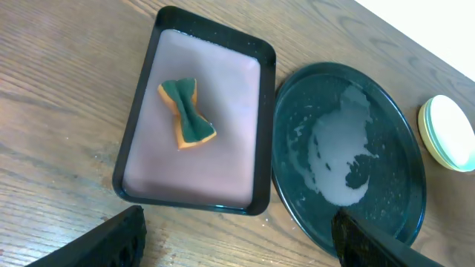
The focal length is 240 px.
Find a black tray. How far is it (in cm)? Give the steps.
Pixel: (175, 18)
Edges: (185, 207), (234, 30)
Size in the image = √((234 - 185)² + (207 - 30)²) = 184 px
Actual size ≈ 26.9 cm
Depth = focal length × actual size / size in the image = 240 × 26.9 / 184 = 35.1 cm
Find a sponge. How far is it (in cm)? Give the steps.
Pixel: (195, 132)
Edges: (175, 80), (198, 144)
Size in the image = √((198 - 175)² + (144 - 80)²) = 68 px
Actual size ≈ 8.8 cm
Depth = focal length × actual size / size in the image = 240 × 8.8 / 68 = 31.1 cm
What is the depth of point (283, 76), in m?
0.433
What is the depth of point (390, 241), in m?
0.065
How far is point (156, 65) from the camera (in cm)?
34.0
